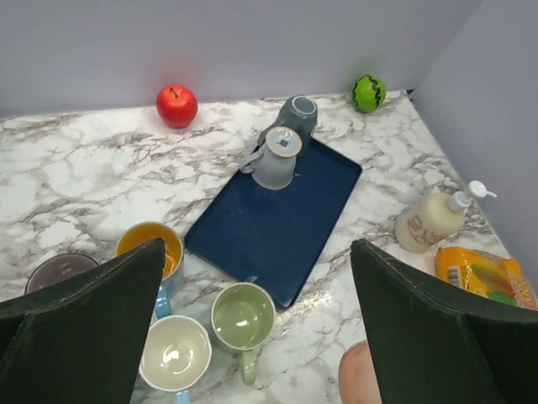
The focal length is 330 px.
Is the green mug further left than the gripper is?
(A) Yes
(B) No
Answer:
(A)
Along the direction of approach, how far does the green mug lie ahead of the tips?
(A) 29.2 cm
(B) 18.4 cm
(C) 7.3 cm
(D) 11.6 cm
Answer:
(D)
